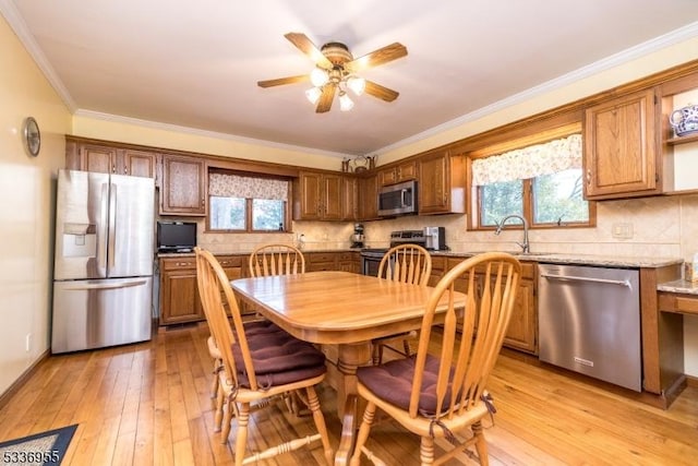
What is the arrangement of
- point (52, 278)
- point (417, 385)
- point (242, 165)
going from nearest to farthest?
point (417, 385)
point (52, 278)
point (242, 165)

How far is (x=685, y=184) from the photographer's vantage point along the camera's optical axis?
2207 mm

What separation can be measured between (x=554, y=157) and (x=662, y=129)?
845 mm

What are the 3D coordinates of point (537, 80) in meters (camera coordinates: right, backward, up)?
(1.70, -2.88, 1.38)

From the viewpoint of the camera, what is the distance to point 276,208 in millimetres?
4910

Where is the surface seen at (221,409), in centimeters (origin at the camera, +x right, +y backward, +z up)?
(-68, -171, -94)

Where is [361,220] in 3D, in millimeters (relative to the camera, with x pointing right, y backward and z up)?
(206, -5246, 197)

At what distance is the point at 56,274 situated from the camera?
2.78m

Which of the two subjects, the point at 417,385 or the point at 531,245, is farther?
the point at 531,245

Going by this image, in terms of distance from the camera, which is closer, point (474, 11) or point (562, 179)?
point (474, 11)

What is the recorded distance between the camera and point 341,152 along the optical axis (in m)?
5.32

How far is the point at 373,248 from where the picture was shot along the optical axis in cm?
508

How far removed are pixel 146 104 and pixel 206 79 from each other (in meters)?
0.99

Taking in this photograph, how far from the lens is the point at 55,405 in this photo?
77.1 inches

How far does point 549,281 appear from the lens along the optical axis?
2424mm

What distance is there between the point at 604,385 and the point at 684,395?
0.44 meters

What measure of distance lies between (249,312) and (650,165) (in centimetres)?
406

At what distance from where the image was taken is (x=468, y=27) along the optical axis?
2.16m

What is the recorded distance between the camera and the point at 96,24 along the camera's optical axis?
2.11 m

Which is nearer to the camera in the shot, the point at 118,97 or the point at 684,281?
the point at 684,281

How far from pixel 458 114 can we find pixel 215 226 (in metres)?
3.43

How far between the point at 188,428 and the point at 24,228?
1878 mm

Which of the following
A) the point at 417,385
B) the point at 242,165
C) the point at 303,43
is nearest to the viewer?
the point at 417,385
